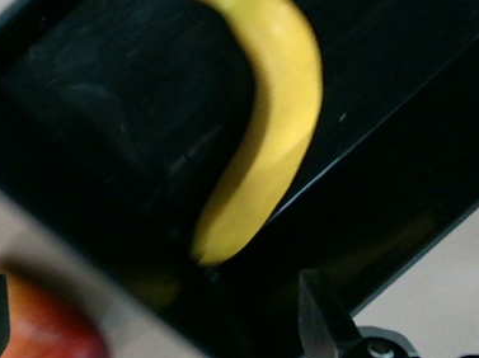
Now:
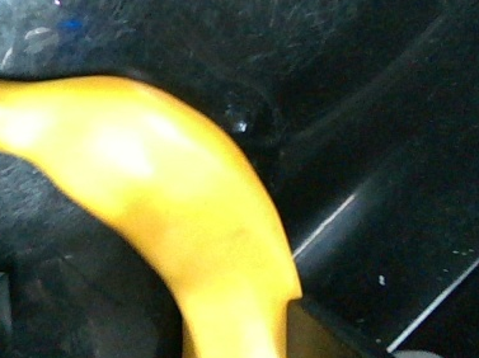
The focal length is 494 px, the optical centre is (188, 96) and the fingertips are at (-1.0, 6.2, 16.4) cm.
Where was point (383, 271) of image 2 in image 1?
[347, 110]
